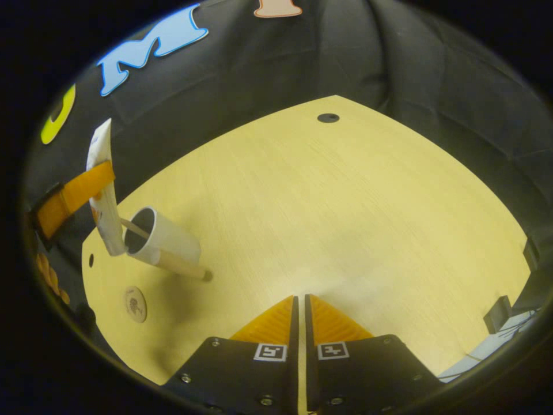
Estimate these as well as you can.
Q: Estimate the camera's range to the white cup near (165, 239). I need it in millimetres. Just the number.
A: 186
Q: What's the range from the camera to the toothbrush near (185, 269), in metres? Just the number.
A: 0.192
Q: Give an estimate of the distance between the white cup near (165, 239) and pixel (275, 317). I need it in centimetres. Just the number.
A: 15.6
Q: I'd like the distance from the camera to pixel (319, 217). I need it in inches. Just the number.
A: 9.6
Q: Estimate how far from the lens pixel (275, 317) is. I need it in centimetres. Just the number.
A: 10.2
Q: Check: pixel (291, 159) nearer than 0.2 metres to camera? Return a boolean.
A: false
